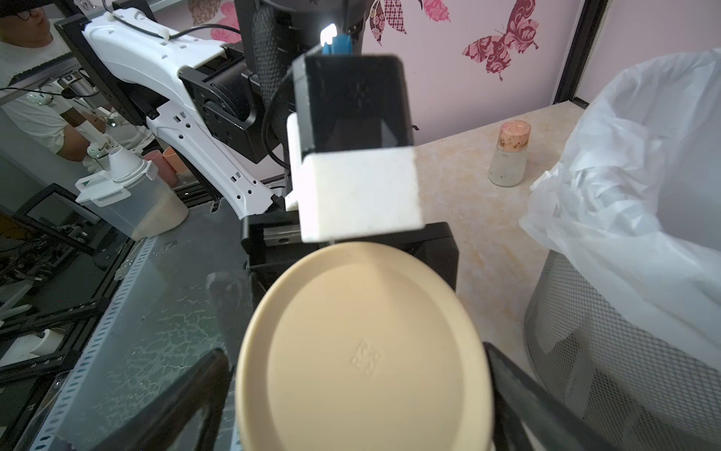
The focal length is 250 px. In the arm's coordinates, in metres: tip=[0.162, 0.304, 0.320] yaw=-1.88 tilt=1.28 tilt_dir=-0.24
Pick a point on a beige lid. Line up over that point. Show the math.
Beige lid: at (364, 363)
Where the gripper would land: (353, 361)
Error right in the image ≈ 0.007 m
Error up in the image ≈ -0.007 m
Image right, in the arm's axes = (cos(yaw), sin(yaw)) = (cos(-1.88), sin(-1.88)) = (-0.304, -0.953)
Image up, in the arm's axes = (-sin(yaw), cos(yaw)) = (0.953, -0.304)
Move = error right · image right + error up · image up = 0.007 · (-0.304, -0.953) + (-0.007) · (0.953, -0.304) = (-0.009, -0.005) m
Target = tip + move = (0.162, 0.304) + (-0.009, -0.005) = (0.153, 0.299) m
Distance to move = √((-0.009)² + (-0.005)²) = 0.010 m
Lined up before the move (within 0.02 m)? 0.010 < 0.02, so yes
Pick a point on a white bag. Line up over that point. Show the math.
White bag: at (624, 207)
Where the gripper would land: (353, 361)
Error right in the image ≈ 0.142 m
Error up in the image ≈ 0.067 m
Image right, in the arm's axes = (cos(yaw), sin(yaw)) = (cos(-1.88), sin(-1.88)) = (-0.304, -0.953)
Image up, in the arm's axes = (-sin(yaw), cos(yaw)) = (0.953, -0.304)
Move = error right · image right + error up · image up = 0.142 · (-0.304, -0.953) + 0.067 · (0.953, -0.304) = (0.021, -0.156) m
Target = tip + move = (0.162, 0.304) + (0.021, -0.156) = (0.183, 0.148) m
Distance to move = √(0.021² + (-0.156)²) = 0.157 m
Lined up before the move (within 0.02 m)? 0.157 ≥ 0.02, so no
